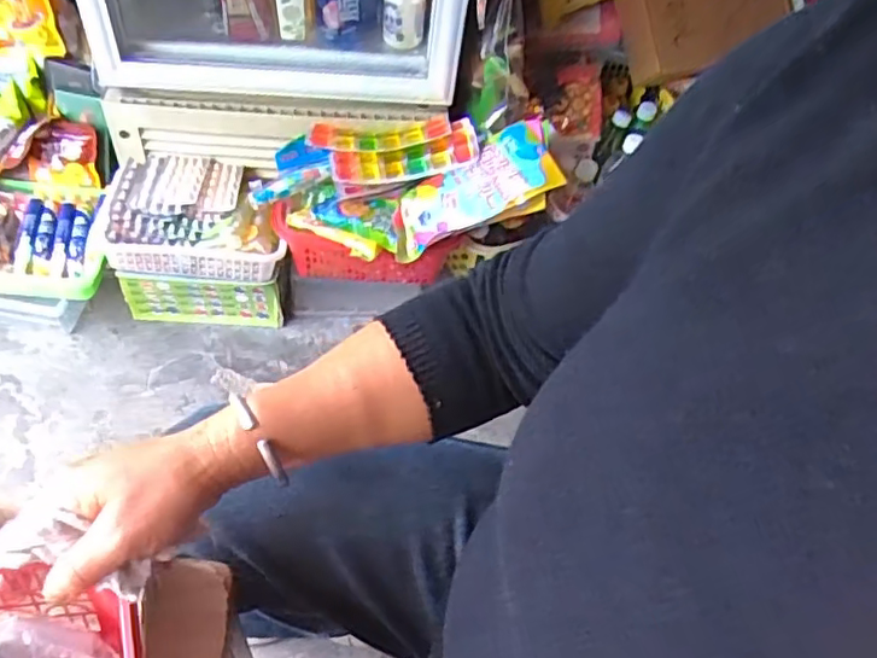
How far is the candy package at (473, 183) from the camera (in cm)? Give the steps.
Edge pixels: (398, 230), (548, 148)
Actual size ~ 23.6 cm
Size in pixels = sqrt((548 - 398)**2 + (230 - 148)**2) = 171 px
Focal length ~ 710 px
Distance from the camera = focal length * actual size / size in pixels = 710 * 23.6 / 171 = 98.0 cm
